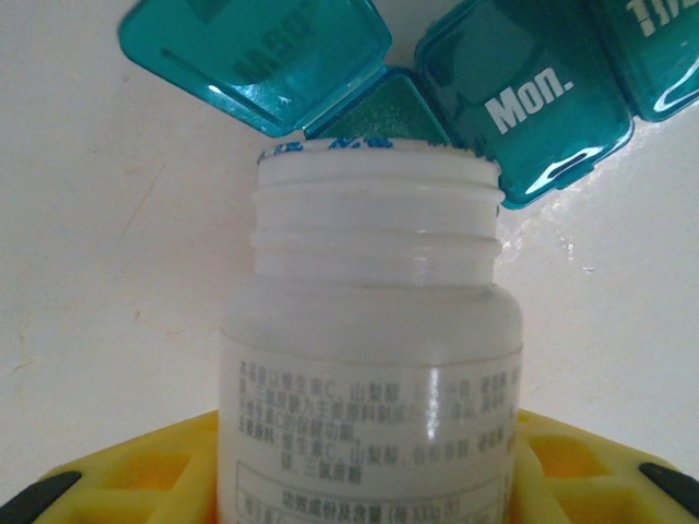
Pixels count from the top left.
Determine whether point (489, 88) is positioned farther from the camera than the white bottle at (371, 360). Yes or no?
Yes.

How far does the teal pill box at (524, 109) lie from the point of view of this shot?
3 inches.

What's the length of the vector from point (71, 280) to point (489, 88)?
5 inches.

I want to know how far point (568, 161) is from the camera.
3 inches.

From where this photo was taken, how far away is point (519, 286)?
5 inches.

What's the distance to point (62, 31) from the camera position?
4 inches.

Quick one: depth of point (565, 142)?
3 inches.

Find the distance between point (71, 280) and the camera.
5 inches.

